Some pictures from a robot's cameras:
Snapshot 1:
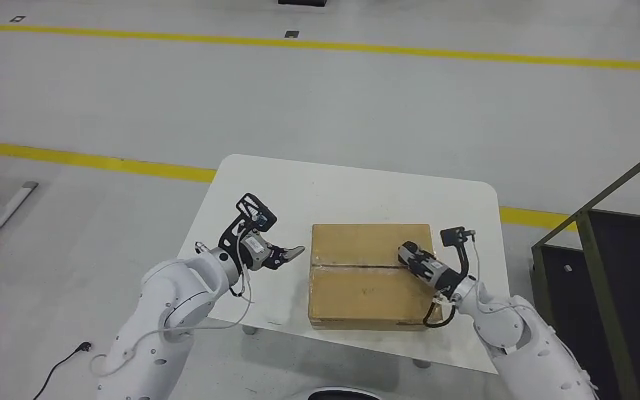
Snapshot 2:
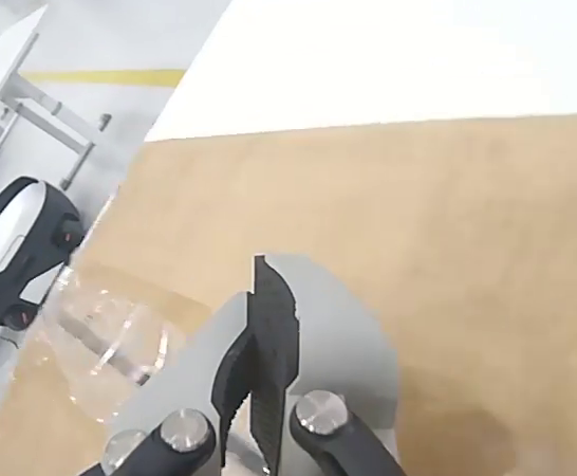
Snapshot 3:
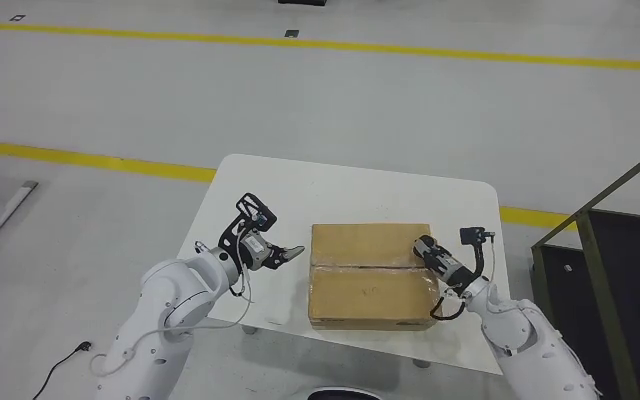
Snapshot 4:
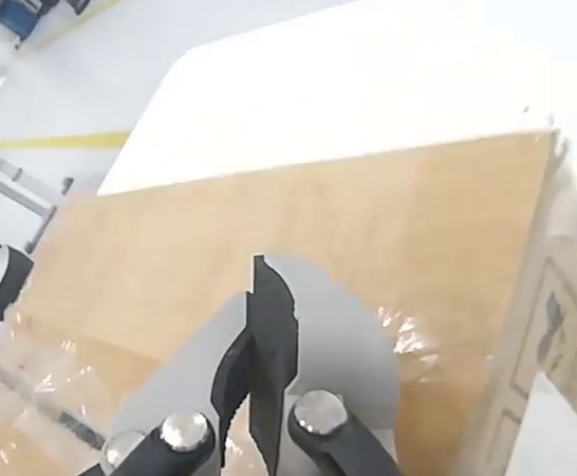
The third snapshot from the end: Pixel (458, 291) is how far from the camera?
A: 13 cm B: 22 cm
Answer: A: 13 cm
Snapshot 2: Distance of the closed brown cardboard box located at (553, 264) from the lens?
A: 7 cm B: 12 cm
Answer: B: 12 cm
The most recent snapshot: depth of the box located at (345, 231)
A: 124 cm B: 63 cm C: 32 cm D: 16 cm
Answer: D: 16 cm
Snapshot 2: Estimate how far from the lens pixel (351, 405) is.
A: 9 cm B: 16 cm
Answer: A: 9 cm
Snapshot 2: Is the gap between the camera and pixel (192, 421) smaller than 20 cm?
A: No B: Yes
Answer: B: Yes
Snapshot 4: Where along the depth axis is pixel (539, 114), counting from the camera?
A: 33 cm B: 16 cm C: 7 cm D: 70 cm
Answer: A: 33 cm
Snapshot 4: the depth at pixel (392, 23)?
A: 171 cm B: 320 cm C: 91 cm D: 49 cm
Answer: D: 49 cm
